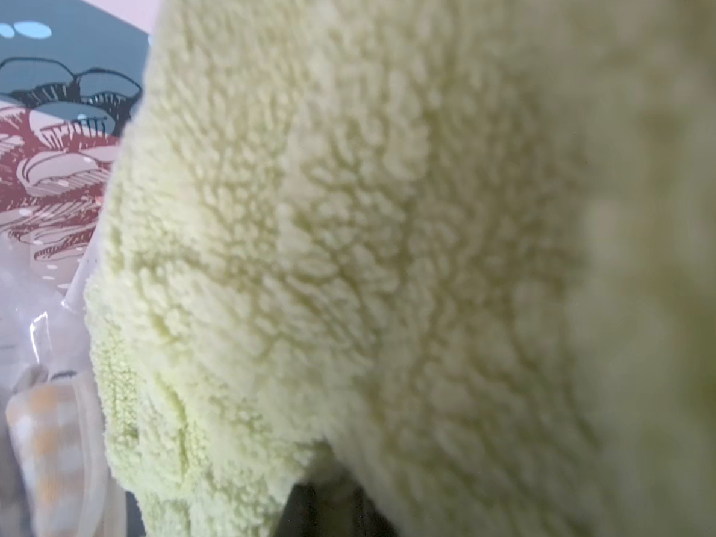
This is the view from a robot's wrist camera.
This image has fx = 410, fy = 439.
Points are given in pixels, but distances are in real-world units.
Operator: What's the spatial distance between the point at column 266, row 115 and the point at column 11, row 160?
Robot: Around 12.1 in.
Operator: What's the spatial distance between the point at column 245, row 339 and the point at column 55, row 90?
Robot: Around 9.6 in.
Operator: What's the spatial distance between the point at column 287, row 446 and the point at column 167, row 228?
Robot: Around 2.2 in.
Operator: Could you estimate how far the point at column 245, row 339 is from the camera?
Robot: Around 3.4 in.
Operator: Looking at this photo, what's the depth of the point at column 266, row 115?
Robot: Around 2.9 in.
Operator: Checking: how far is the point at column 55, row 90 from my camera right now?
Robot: Around 9.1 in.
